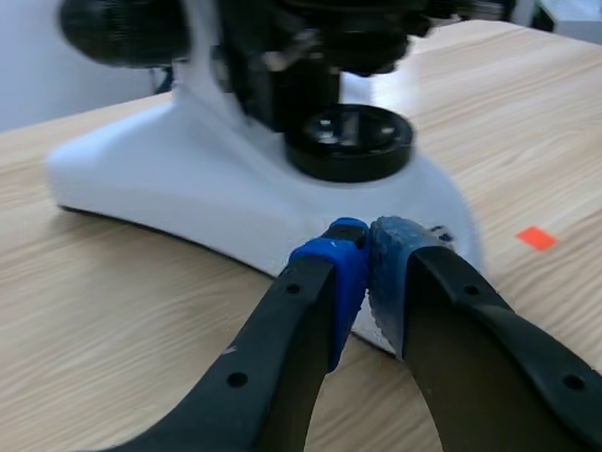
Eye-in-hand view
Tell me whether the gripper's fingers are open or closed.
The gripper's fingers are closed, with their tips together.
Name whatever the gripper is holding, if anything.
Nothing visible
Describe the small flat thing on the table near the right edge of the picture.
An orange-red patch, like a piece of tape or a sticker
Give the depth of the lens @ (349, 143) relative to the camera.
8.4 inches
